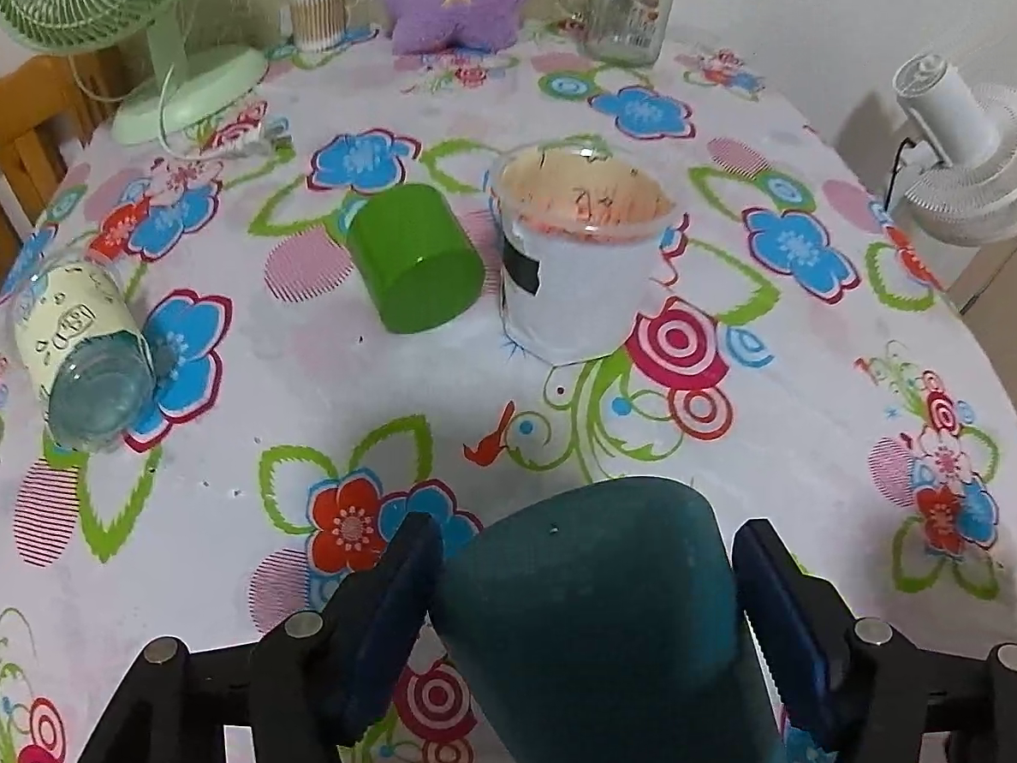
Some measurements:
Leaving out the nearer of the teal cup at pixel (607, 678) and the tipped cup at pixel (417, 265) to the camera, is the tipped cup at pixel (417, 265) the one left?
yes

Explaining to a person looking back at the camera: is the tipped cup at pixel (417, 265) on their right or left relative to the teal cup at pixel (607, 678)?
right

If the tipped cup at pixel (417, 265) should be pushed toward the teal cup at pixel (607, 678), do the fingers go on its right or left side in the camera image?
left

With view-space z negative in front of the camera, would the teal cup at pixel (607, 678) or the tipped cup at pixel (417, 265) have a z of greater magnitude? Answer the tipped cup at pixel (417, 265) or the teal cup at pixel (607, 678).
the tipped cup

